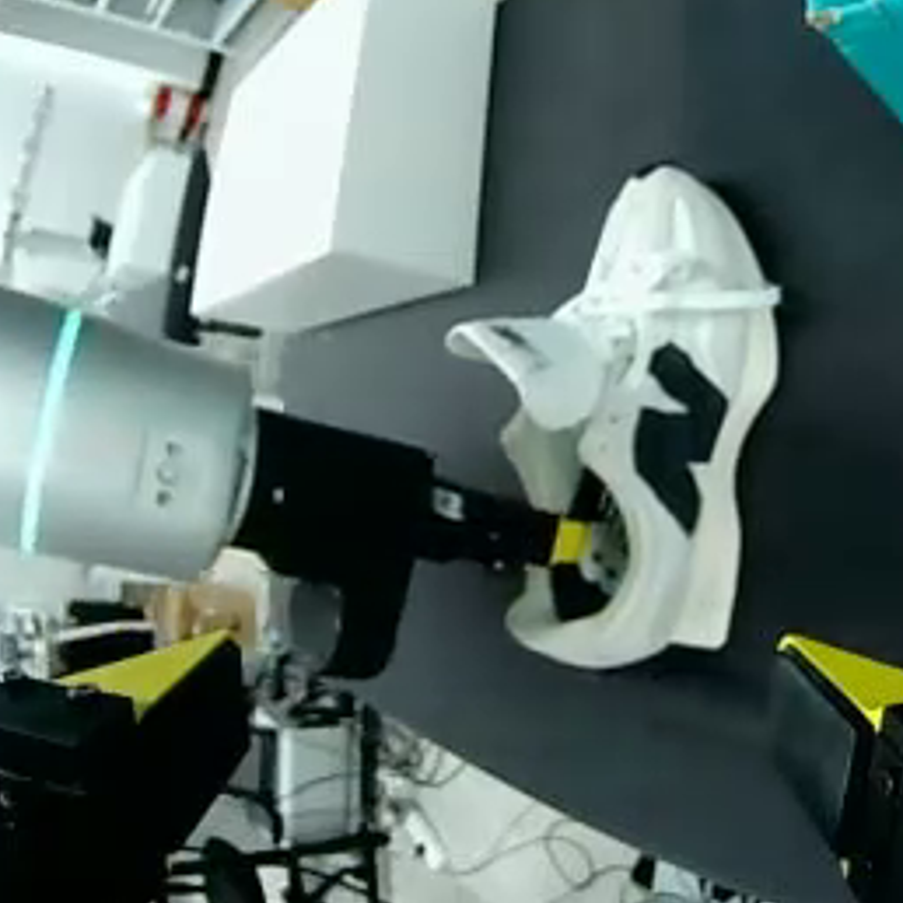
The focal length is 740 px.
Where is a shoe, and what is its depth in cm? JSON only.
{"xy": [642, 386], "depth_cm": 37.1}
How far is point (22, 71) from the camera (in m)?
3.708
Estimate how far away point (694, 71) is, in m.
0.471
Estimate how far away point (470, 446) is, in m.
0.609
